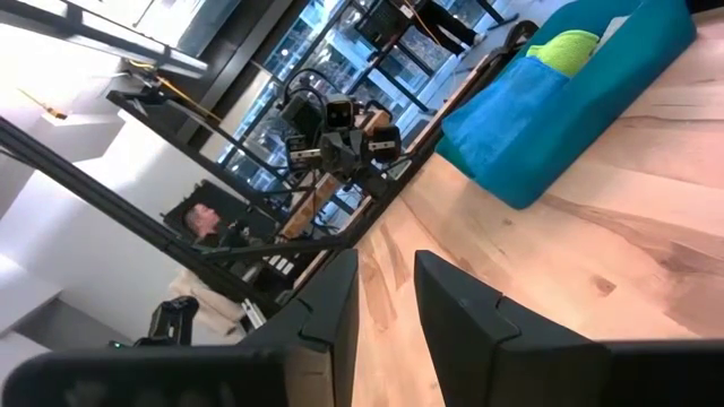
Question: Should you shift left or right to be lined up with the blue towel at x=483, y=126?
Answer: Pretty sure it's right.

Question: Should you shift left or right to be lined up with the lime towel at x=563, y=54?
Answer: Pretty sure it's right.

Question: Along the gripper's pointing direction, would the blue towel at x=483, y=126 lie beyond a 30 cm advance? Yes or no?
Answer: Yes.

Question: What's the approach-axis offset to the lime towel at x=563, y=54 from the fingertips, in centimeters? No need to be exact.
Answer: It's 33 cm.

